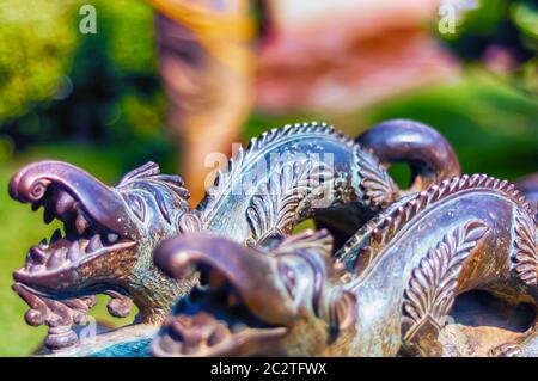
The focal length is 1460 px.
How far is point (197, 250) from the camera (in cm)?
106.2
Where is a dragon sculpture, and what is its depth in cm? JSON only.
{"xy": [236, 196], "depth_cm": 138.4}
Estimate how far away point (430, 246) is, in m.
1.232
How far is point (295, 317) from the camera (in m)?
1.096
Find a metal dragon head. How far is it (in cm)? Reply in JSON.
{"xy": [252, 297], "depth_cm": 106.5}
